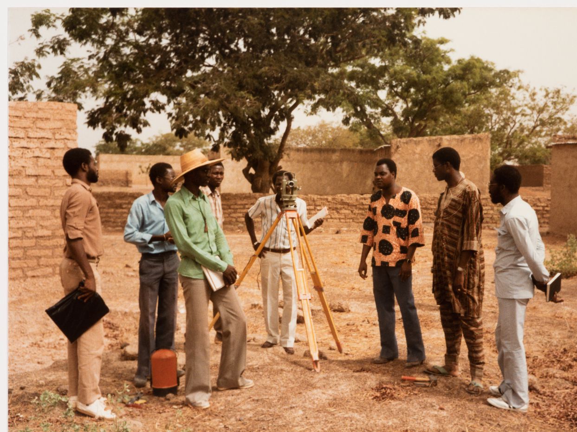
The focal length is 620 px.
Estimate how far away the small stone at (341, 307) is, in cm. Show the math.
Endpoints: (329, 307), (349, 307)
Physical size ~ 21.9 cm
Apparent size = 349 - 329 = 20 px
Depth = focal length * physical size / apparent size = 620 * 21.9 / 20 = 678.9 cm
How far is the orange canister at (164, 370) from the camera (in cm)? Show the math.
Endpoints: (163, 349), (164, 396)
Physical size ~ 30.9 cm
Apparent size = sqrt((164 - 163)**2 + (396 - 349)**2) = 47 px
Depth = focal length * physical size / apparent size = 620 * 30.9 / 47 = 407.6 cm
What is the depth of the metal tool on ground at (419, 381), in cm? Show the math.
Endpoints: (401, 380), (437, 381)
Physical size ~ 23.7 cm
Apparent size = sqrt((437 - 401)**2 + (381 - 380)**2) = 36 px
Depth = focal length * physical size / apparent size = 620 * 23.7 / 36 = 408.2 cm
